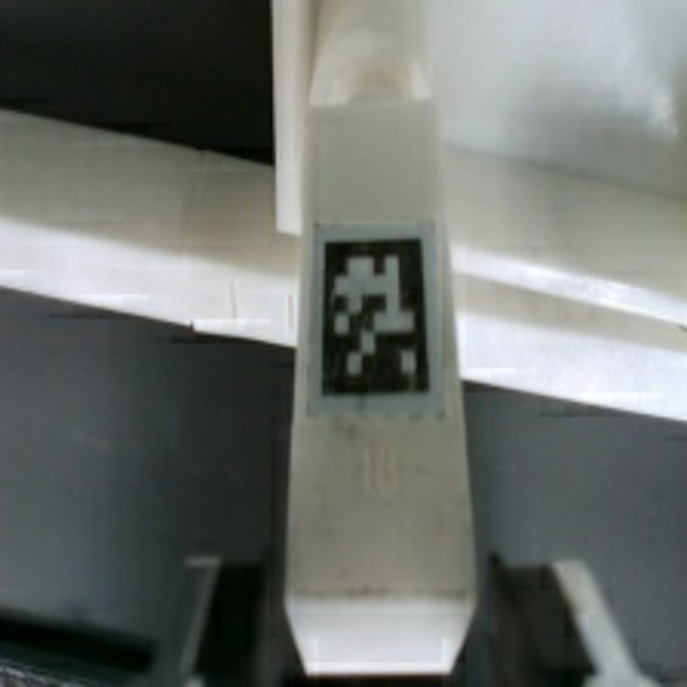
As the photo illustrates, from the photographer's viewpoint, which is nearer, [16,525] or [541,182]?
[541,182]

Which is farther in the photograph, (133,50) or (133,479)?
(133,479)

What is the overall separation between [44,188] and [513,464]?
0.22 m

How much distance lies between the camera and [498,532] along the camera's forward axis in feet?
0.94

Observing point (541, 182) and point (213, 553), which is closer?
point (541, 182)

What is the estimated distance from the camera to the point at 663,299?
15.2cm

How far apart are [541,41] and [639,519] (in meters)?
0.19

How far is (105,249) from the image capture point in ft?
0.53

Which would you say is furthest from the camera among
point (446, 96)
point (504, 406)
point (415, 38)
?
point (504, 406)

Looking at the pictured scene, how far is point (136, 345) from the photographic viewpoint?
23.7 centimetres

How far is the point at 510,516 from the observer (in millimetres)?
276

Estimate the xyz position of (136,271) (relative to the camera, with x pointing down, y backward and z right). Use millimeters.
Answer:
(-13, -164, -72)

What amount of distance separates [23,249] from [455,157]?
5.81 inches

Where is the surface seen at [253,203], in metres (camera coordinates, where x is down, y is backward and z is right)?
(-0.027, -0.170, -0.033)

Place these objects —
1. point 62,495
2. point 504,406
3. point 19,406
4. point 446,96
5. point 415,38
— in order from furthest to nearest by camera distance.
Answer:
point 62,495
point 19,406
point 504,406
point 446,96
point 415,38

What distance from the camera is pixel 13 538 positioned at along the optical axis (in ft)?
1.17

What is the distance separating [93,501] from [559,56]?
30.4cm

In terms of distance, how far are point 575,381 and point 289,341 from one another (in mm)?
99

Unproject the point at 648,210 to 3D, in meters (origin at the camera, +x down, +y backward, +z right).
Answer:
(-0.024, -0.162, 0.100)

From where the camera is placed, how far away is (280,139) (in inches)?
5.67

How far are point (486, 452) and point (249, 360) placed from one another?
0.400 feet

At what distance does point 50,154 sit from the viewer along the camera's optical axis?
0.17m

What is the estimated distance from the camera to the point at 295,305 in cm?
16.5
